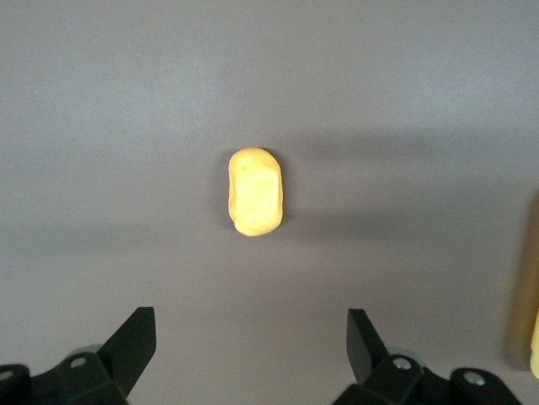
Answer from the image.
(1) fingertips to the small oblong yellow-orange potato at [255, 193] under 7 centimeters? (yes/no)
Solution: No.
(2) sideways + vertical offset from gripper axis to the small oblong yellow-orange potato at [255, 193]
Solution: Left by 0.5 centimeters / up by 6.1 centimeters.
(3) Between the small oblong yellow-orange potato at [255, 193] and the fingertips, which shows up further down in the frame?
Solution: The fingertips.
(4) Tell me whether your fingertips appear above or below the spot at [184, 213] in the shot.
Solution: Below.
